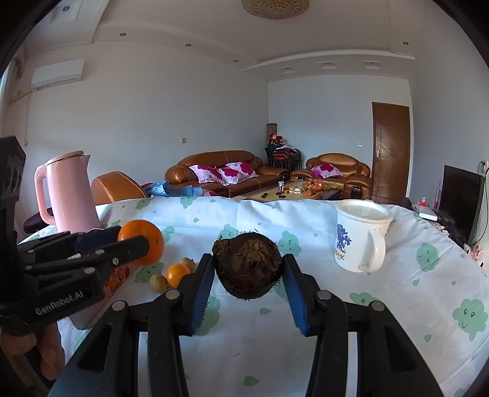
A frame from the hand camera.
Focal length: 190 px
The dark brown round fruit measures 3.9 cm across.
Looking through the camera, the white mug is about 22.2 cm away.
